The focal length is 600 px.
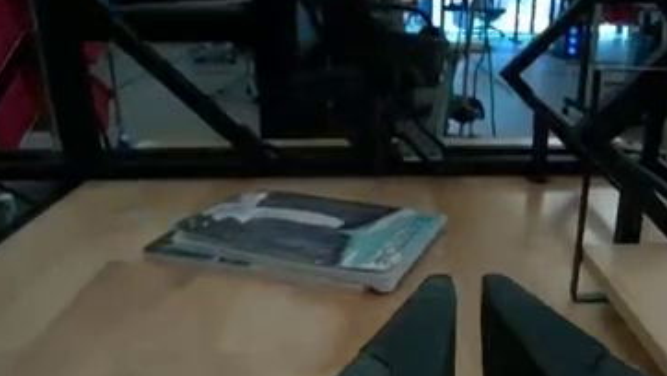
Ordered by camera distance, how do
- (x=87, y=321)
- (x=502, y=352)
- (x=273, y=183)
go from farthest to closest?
1. (x=273, y=183)
2. (x=87, y=321)
3. (x=502, y=352)

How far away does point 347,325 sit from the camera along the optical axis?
44.5cm

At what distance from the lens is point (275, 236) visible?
58.9 cm

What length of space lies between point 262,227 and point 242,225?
2.2cm

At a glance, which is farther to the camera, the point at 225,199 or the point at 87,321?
the point at 225,199

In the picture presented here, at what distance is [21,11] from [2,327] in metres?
3.288

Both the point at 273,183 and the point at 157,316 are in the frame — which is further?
the point at 273,183

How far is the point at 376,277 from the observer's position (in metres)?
0.500

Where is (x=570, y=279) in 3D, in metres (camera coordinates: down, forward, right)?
(0.079, 0.495, 0.205)

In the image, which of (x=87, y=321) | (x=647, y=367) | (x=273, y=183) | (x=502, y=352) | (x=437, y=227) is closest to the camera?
(x=502, y=352)

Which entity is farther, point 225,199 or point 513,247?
point 225,199

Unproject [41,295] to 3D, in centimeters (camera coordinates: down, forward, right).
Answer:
(8.9, 52.1, -23.7)

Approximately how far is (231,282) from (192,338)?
0.083 metres

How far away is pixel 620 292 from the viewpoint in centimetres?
37.4

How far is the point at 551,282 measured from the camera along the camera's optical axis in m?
0.489

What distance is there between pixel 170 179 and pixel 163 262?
10.24 inches

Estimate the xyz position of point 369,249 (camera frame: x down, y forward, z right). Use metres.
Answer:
(0.057, 0.549, 0.034)

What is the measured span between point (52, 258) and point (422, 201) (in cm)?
37.9

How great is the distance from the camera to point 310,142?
0.894m

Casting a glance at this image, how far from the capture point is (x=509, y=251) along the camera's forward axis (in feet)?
1.811

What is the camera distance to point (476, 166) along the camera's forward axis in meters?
0.779

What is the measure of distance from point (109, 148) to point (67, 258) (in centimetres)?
30.7

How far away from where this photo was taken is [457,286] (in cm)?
49.2
